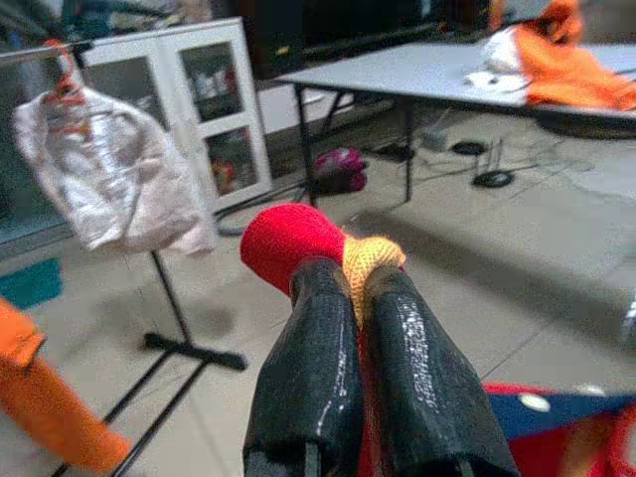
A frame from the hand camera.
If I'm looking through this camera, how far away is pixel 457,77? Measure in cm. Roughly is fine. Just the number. 99
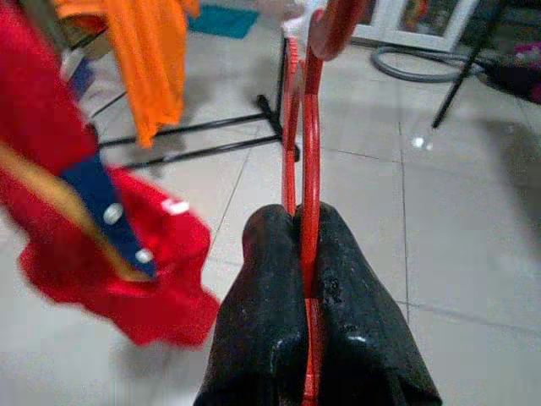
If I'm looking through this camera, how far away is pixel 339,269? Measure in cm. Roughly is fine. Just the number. 7
